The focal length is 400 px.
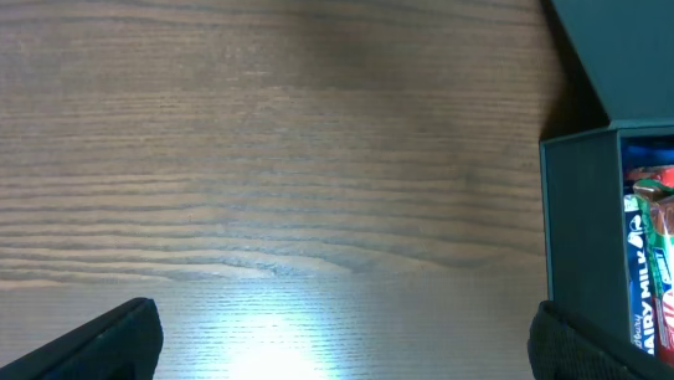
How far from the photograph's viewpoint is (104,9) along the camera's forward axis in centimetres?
30.3

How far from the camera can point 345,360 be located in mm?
314

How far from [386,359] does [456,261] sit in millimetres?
94

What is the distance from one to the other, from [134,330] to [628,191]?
296mm

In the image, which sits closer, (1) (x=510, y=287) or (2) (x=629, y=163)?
(2) (x=629, y=163)

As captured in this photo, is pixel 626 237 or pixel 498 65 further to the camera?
pixel 498 65

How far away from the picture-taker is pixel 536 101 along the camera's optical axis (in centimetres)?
32.1

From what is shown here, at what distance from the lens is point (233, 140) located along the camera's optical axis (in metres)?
0.308

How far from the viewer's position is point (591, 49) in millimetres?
266

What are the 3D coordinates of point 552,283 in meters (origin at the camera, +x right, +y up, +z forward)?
(0.172, -0.075, 0.320)

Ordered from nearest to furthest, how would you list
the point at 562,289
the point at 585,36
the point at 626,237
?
the point at 626,237
the point at 585,36
the point at 562,289

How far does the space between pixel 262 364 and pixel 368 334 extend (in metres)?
0.084

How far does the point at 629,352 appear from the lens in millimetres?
67

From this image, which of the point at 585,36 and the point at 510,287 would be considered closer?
the point at 585,36

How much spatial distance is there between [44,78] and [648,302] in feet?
1.483

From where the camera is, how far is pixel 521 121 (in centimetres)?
32.1

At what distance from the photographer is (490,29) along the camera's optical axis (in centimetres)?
31.9

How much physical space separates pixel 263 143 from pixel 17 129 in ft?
0.600

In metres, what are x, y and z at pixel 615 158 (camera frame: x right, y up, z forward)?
(0.171, 0.019, 0.243)

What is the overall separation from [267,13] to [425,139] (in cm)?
15.8

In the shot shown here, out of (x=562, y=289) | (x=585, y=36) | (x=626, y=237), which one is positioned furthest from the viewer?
(x=562, y=289)

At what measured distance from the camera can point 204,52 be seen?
307mm

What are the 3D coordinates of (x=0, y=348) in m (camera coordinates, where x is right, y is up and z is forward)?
(-0.248, -0.117, 0.300)
